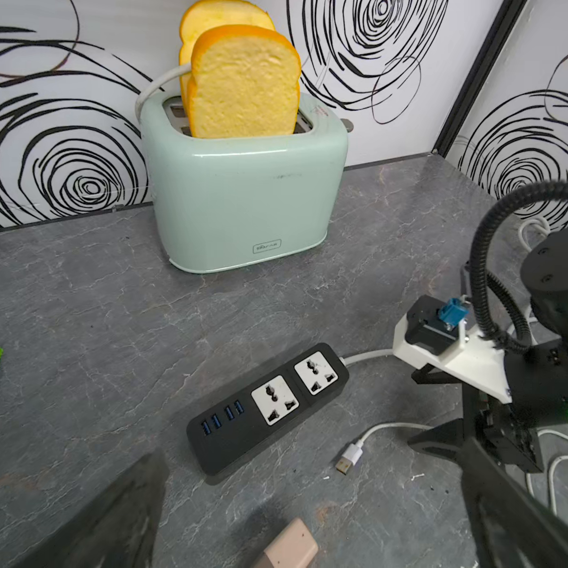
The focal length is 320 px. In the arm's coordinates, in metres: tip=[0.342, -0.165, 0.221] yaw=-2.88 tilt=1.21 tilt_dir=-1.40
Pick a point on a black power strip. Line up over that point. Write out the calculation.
Black power strip: at (257, 415)
Where the gripper would land: (251, 545)
Offset right in the image ≈ -0.007 m
Offset up in the image ≈ 0.085 m
Image right, in the arm's axes = (cos(yaw), sin(yaw)) = (cos(-2.88), sin(-2.88)) = (-0.966, -0.259)
Image up, in the arm's axes = (-sin(yaw), cos(yaw)) = (0.259, -0.966)
Move = offset right × image right + offset up × image up = -0.007 × (-0.966, -0.259) + 0.085 × (0.259, -0.966) = (0.029, -0.080) m
New position = tip + move = (0.342, -0.165) + (0.029, -0.080) = (0.371, -0.245) m
Distance to move = √(0.029² + (-0.080)²) = 0.085 m
Lined up already (within 0.02 m)? 0.085 ≥ 0.02, so no
